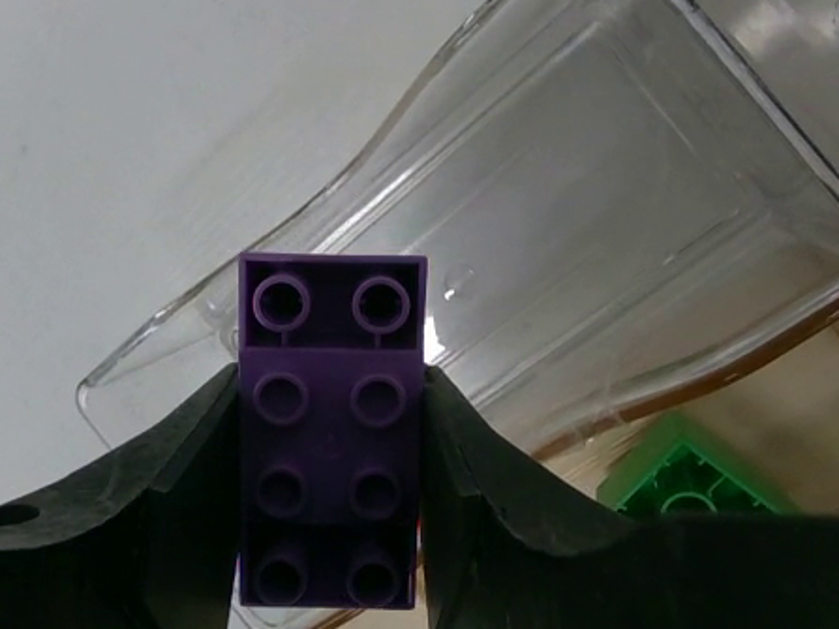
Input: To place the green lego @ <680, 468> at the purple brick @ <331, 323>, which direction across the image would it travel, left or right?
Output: left
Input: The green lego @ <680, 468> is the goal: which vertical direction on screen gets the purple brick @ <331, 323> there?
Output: down
